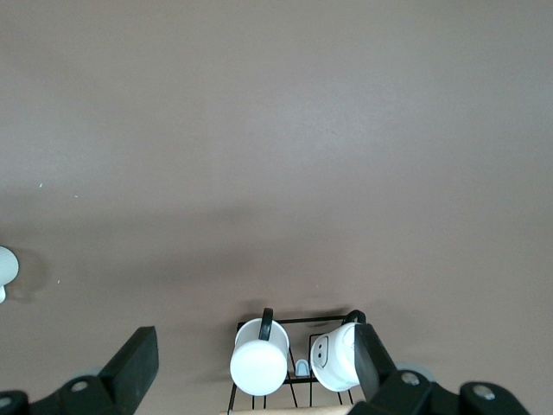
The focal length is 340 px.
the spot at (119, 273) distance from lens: 63.3 cm
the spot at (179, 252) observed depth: 62.7 cm
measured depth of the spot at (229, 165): 60.4 cm
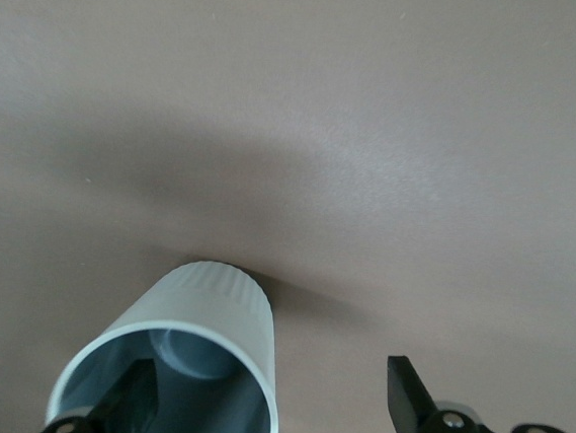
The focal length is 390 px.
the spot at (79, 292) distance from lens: 22.8 cm
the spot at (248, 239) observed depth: 22.5 cm
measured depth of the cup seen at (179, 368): 22.5 cm
